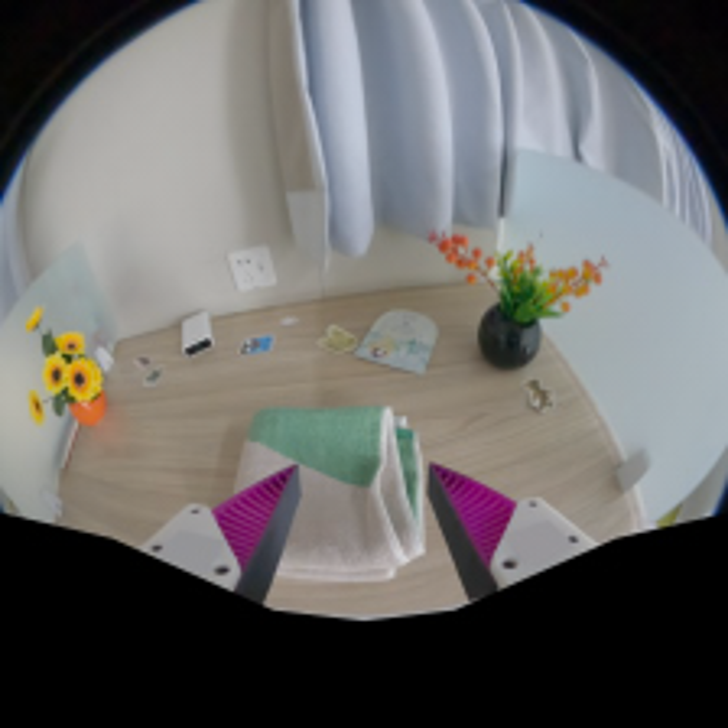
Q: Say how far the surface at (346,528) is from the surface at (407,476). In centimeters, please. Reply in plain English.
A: Around 8.5 centimeters.
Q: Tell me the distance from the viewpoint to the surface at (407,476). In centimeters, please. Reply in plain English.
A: That's 28.3 centimeters.
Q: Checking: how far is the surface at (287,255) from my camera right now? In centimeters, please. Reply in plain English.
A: 51.0 centimeters or so.
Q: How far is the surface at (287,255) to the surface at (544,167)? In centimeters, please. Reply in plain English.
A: roughly 49.7 centimeters
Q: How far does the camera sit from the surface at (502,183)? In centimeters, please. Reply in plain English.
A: About 39.2 centimeters from the camera.
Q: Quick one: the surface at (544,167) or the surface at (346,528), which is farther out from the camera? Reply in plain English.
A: Probably the surface at (544,167).
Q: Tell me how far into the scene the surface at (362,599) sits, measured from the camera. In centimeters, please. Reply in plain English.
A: The depth is 20.5 centimeters.
